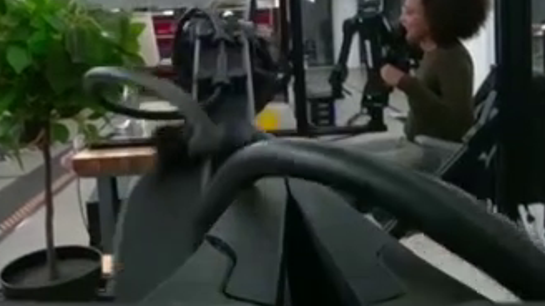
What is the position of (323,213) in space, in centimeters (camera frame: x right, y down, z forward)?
(0.8, 0.9, 8.5)

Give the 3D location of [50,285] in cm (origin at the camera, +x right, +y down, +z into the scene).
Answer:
(-24.7, 14.7, 59.9)

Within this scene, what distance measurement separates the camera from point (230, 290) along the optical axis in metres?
0.06

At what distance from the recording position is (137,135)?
1.98m

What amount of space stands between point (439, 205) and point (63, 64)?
51.5cm

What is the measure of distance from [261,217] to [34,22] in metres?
0.52

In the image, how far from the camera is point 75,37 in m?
0.53

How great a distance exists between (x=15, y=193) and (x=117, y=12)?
400.8cm

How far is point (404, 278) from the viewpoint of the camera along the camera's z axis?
0.07 m

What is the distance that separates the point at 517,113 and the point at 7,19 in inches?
24.24

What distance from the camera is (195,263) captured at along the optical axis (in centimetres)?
6.8

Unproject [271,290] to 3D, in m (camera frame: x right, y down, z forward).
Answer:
(0.000, 0.016, 0.063)

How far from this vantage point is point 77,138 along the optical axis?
0.58m

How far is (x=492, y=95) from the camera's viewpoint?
711 mm

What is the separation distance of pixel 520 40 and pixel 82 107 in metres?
0.54

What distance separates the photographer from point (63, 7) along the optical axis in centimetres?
54.4

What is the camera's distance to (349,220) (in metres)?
0.08

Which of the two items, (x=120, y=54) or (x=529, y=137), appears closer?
(x=120, y=54)
